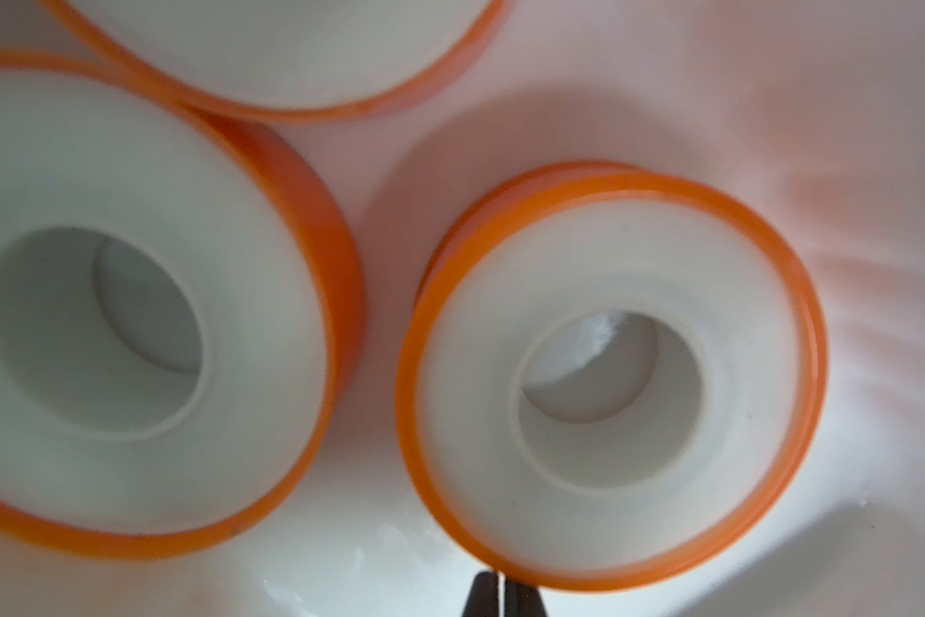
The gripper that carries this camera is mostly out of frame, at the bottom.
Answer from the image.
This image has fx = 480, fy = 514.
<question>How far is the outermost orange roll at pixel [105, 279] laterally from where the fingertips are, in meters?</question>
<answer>For the outermost orange roll at pixel [105, 279]: 0.070 m left.</answer>
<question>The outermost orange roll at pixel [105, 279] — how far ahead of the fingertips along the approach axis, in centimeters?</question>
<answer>1.3 cm more.</answer>
